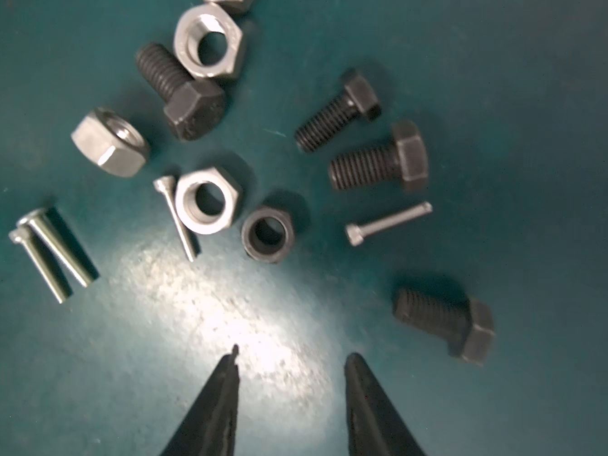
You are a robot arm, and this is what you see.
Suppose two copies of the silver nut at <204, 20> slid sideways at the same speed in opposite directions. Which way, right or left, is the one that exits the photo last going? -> right
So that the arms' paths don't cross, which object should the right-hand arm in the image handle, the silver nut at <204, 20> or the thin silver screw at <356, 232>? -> the thin silver screw
